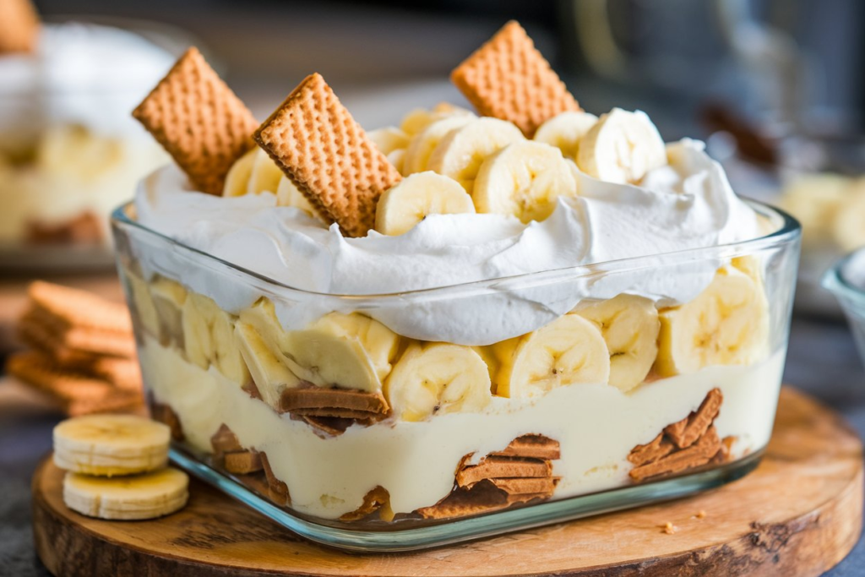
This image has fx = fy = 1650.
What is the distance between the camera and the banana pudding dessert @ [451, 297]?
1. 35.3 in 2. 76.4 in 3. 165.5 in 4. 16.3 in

4.

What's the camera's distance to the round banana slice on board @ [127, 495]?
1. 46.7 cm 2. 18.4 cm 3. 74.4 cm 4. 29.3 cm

1.

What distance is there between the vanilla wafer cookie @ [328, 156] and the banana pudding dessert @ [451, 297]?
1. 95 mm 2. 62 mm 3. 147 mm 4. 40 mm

2.

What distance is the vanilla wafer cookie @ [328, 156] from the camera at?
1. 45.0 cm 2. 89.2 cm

1.

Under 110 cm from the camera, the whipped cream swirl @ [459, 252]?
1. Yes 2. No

1.

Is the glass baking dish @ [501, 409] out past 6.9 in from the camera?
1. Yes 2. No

1.

